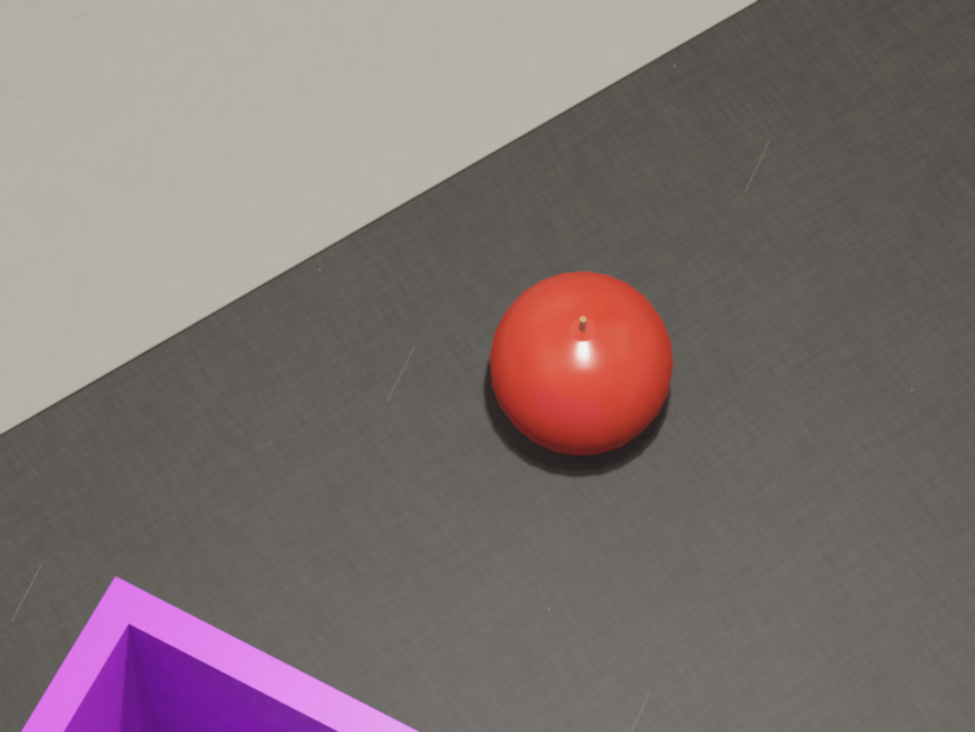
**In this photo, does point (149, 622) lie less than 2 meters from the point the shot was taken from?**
Yes

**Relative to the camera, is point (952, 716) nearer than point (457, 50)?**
Yes

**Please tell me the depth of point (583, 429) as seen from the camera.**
Point (583, 429) lies at roughly 1.49 meters from the camera.

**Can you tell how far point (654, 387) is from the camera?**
The range from the camera to point (654, 387) is 1.49 meters.

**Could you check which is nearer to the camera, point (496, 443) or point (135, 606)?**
Between point (496, 443) and point (135, 606), the one that comes first in depth is point (135, 606).

